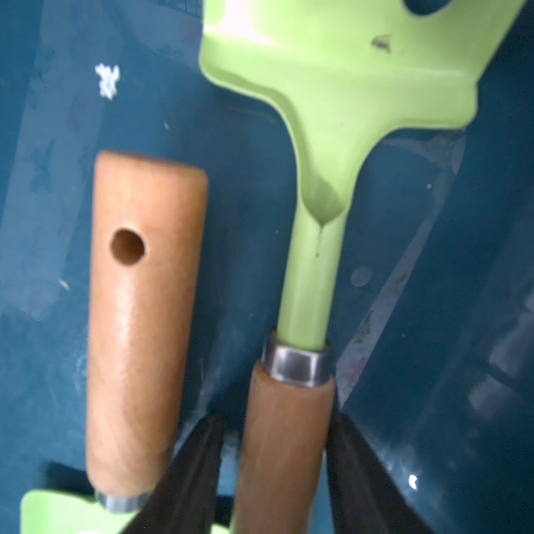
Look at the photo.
**The green hand fork at pixel x=140, y=300 must be brought in line with the gripper. Does it move left or right in the image?**
right

**is the hand rake at pixel x=335, y=92 left or right of the green hand fork at pixel x=140, y=300 in this picture?**
right

**If the hand rake at pixel x=335, y=92 were slid to the green hand fork at pixel x=140, y=300, which way would it move in the image, down or up?**
down

